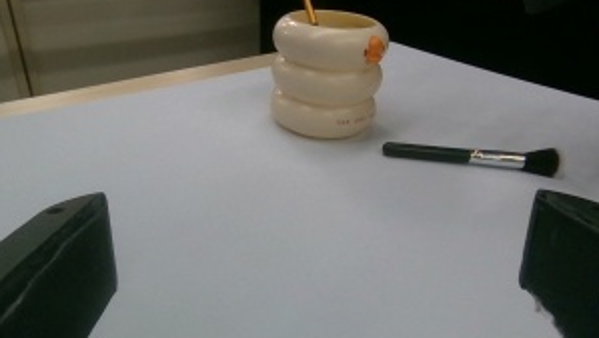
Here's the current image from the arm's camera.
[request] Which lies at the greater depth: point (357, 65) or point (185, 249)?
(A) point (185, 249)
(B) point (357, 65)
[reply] B
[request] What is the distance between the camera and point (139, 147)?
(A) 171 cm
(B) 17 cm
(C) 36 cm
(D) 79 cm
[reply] C
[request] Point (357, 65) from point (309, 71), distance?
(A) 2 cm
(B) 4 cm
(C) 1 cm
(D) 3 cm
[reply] B
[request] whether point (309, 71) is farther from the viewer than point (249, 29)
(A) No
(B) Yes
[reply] A
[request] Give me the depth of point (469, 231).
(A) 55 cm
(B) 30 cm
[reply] B
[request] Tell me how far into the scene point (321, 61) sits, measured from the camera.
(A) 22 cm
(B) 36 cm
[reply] B
